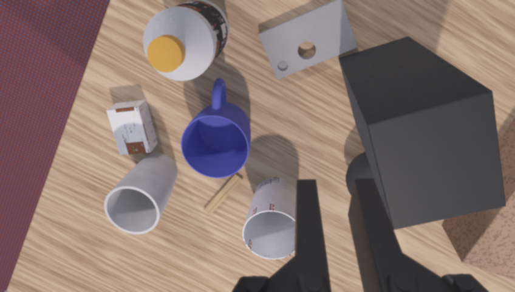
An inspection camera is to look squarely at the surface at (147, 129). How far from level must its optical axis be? Approximately 0°.
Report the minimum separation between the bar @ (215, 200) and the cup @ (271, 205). Approximately 2 centimeters.
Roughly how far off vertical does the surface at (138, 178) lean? Approximately 2°.
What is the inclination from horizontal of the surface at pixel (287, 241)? Approximately 87°.
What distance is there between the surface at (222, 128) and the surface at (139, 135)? Approximately 10 centimeters.
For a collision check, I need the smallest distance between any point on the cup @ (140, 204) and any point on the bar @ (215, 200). Approximately 6 centimeters.
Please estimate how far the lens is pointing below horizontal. Approximately 65°.
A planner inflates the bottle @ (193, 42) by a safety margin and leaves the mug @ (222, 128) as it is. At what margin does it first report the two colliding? Approximately 2 centimeters.
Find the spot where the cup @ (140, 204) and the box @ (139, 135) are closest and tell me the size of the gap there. Approximately 1 centimeter.
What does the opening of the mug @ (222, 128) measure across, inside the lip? Approximately 8 centimeters.
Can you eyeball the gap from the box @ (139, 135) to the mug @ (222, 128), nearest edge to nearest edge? Approximately 6 centimeters.
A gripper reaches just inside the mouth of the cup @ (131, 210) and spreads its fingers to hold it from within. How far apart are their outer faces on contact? Approximately 6 centimeters.
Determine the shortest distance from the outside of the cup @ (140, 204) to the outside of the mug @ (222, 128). Approximately 4 centimeters.
